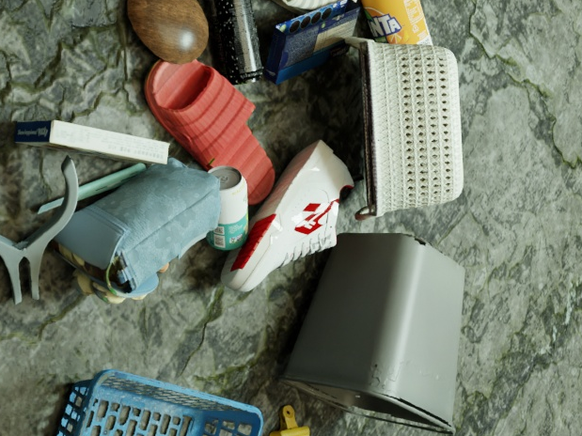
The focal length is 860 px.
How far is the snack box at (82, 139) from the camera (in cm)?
94.6
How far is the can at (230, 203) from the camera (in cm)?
106.1
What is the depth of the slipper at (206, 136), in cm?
107.7
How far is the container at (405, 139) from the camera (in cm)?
117.5
